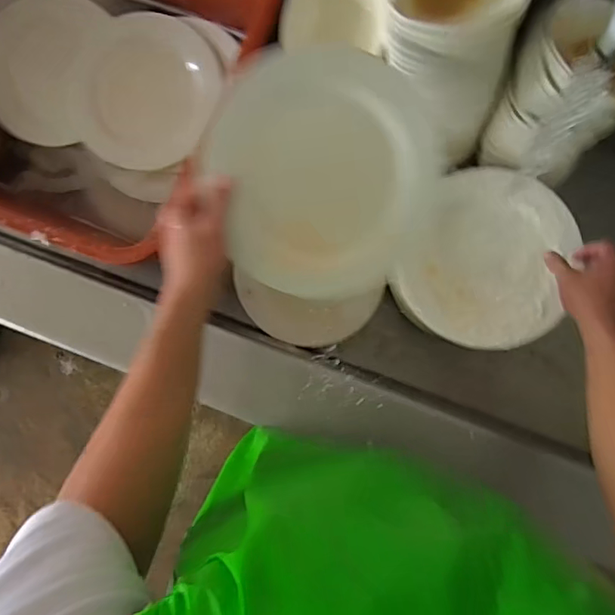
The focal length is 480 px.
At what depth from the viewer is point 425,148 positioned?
1.573ft

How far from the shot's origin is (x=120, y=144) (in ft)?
2.446

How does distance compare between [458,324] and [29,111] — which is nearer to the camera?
[458,324]

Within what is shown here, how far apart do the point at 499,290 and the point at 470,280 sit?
0.041 meters

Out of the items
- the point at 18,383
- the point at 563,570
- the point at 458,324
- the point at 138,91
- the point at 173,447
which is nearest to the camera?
the point at 563,570

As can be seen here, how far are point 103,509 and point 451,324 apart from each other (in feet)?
1.523

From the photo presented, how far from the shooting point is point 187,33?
73.2 centimetres

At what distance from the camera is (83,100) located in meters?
0.743

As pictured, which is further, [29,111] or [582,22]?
[29,111]

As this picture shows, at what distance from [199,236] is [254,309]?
332mm

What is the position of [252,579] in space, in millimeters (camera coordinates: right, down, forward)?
(-24, 119, 210)

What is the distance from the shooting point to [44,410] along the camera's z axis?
4.848ft

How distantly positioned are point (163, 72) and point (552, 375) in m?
0.758

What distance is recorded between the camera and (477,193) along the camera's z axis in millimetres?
649

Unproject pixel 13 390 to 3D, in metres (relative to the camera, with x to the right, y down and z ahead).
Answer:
(-0.880, 0.247, 1.439)

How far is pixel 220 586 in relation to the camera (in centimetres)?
20.6

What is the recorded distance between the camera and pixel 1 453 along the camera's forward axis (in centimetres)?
145.4

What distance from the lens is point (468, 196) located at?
0.649 m

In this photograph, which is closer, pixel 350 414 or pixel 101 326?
pixel 350 414

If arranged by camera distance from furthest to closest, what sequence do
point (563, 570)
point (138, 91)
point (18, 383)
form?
point (18, 383), point (138, 91), point (563, 570)

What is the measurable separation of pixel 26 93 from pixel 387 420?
0.736 metres

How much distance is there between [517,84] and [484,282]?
24.6cm

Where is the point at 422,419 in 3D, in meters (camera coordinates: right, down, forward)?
(0.143, 0.139, 0.596)
